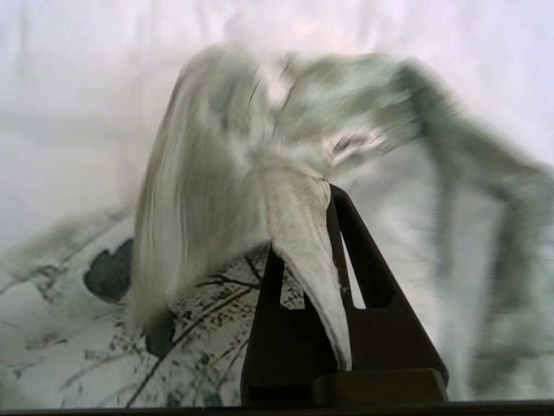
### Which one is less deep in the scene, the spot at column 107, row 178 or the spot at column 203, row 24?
Of the spot at column 203, row 24 and the spot at column 107, row 178, the one nearer the lens is the spot at column 107, row 178.

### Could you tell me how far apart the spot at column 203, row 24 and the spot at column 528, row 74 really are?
A string stretched from the spot at column 203, row 24 to the spot at column 528, row 74 would measure 35.3 cm.

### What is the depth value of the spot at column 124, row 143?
The z-distance from the camera to the spot at column 124, row 143 is 20.7 cm.

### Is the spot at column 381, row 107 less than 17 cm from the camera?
No

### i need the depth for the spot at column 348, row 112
Relative to the camera, the spot at column 348, row 112 sits at a depth of 23.1 cm.

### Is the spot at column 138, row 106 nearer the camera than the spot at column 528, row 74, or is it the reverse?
Comparing the spot at column 138, row 106 and the spot at column 528, row 74, the smaller distance from the camera belongs to the spot at column 138, row 106.

